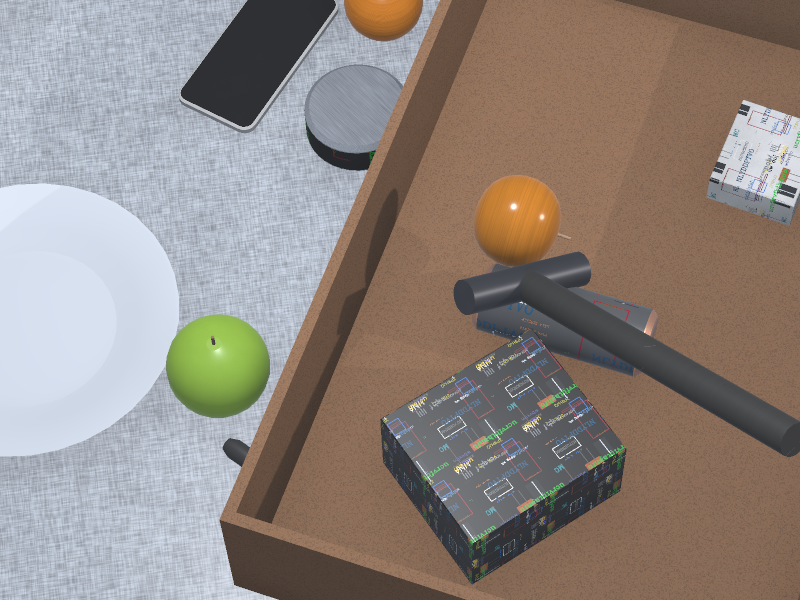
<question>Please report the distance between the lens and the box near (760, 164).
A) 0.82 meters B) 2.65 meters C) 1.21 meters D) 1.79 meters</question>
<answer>D)</answer>
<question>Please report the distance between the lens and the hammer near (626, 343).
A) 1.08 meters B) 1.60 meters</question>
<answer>B)</answer>
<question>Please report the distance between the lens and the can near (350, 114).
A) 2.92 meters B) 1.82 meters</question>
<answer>B)</answer>
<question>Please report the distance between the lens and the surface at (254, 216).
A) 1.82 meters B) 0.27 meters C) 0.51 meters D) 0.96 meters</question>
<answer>A)</answer>
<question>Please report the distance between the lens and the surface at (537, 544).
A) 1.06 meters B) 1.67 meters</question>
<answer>B)</answer>
